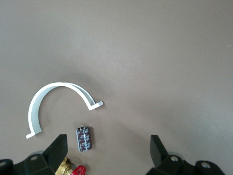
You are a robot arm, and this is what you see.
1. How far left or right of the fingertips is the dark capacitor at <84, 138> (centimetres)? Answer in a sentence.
Compared with the fingertips, the dark capacitor at <84, 138> sits off to the side by 6.0 cm to the left.
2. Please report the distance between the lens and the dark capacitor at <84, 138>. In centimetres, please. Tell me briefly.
The depth of the dark capacitor at <84, 138> is 30.1 cm.
